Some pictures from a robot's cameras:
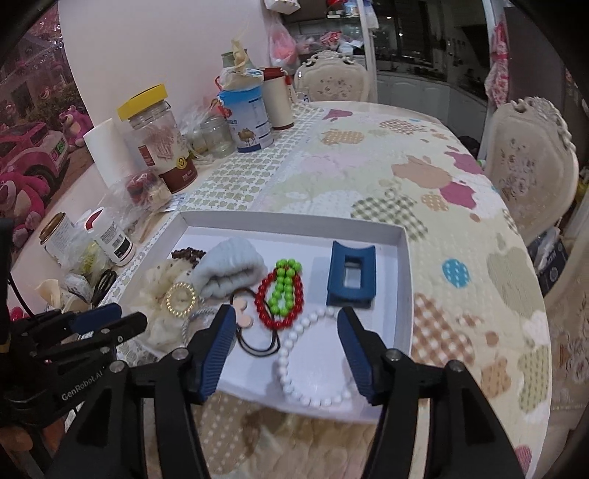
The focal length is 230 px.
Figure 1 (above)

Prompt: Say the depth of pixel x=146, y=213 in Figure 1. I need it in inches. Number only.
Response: 15.3

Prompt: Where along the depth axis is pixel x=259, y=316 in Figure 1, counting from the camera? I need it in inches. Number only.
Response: 8.7

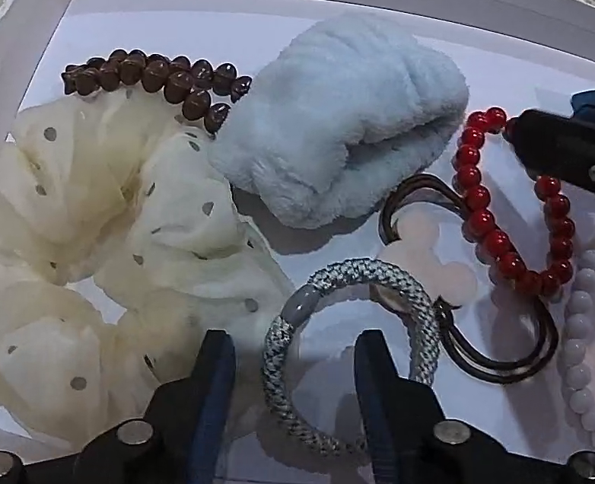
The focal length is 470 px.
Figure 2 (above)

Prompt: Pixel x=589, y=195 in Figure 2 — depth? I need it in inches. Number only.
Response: 6.8

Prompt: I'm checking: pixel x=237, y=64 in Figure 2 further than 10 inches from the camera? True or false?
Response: False

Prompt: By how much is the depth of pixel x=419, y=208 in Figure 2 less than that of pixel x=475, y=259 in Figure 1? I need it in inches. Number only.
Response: 2.3

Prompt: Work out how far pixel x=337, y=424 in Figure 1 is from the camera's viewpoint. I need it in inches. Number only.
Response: 5.8

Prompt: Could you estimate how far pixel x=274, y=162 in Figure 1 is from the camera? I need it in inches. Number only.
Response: 18.0

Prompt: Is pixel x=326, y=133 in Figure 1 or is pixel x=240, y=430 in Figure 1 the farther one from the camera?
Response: pixel x=326, y=133 in Figure 1

